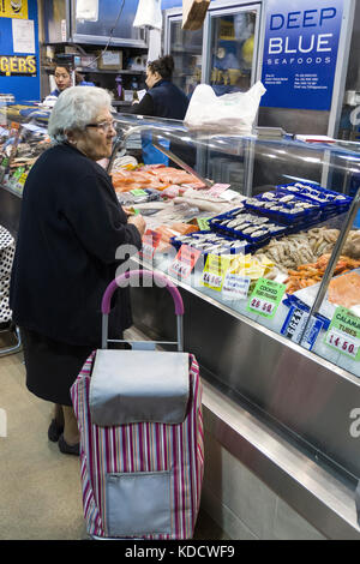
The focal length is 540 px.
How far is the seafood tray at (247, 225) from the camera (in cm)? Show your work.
Opposite edges: (209, 223), (286, 230)
Real size ≈ 39.0 cm
Size in the image = sqrt((286 - 209)^2 + (230 - 223)^2) = 77 px
Distance = focal length * real size / size in the image = 540 * 39.0 / 77 = 273.5 cm
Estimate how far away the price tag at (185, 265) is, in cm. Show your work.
Opposite edges: (193, 247), (176, 278)
Real size ≈ 17.3 cm
Size in the image = sqrt((193 - 176)^2 + (278 - 247)^2) = 35 px
Distance = focal length * real size / size in the image = 540 * 17.3 / 35 = 266.9 cm
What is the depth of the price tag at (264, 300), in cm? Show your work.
Opposite edges: (274, 280), (258, 314)
Real size ≈ 14.7 cm
Size in the image = sqrt((274 - 258)^2 + (314 - 280)^2) = 38 px
Distance = focal length * real size / size in the image = 540 * 14.7 / 38 = 208.9 cm
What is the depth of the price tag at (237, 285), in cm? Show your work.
Opposite edges: (222, 286), (250, 286)
Real size ≈ 11.8 cm
Size in the image = 250 - 222 = 28 px
Distance = focal length * real size / size in the image = 540 * 11.8 / 28 = 227.6 cm
